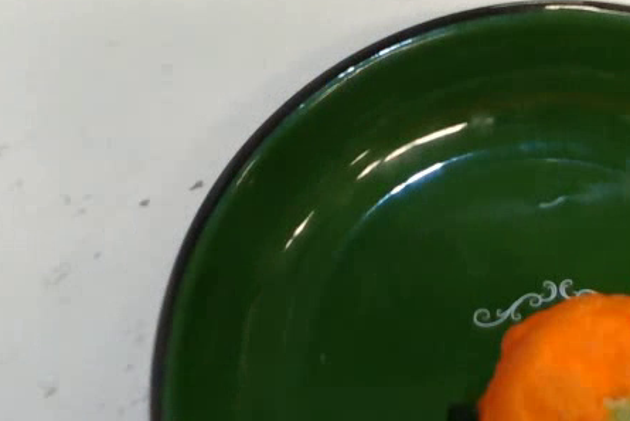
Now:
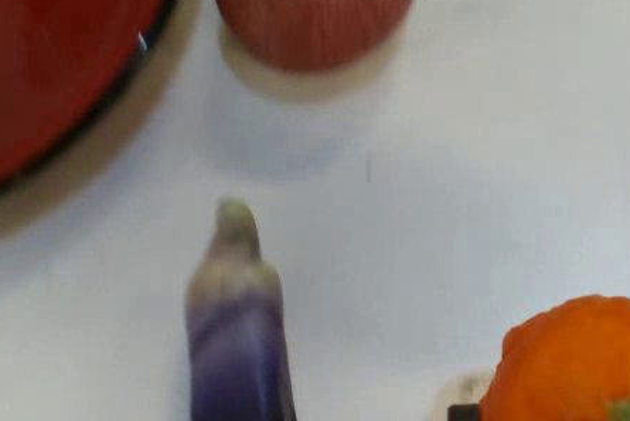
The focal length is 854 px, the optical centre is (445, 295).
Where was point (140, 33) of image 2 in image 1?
out of view
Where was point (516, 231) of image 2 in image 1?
out of view
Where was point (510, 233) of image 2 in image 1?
out of view
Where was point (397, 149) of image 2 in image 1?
out of view
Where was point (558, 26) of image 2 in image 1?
out of view
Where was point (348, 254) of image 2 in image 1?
out of view
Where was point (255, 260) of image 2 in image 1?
out of view
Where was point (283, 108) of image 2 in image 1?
out of view
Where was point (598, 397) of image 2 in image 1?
moved
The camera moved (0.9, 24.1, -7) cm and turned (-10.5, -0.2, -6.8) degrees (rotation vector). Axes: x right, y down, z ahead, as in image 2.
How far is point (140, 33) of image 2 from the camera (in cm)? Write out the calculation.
Same point in image 1: out of view, so can't triangulate
Depth ~ 27.5 cm
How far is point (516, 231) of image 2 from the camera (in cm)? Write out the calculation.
Same point in image 1: out of view, so can't triangulate
Depth ~ 30.2 cm
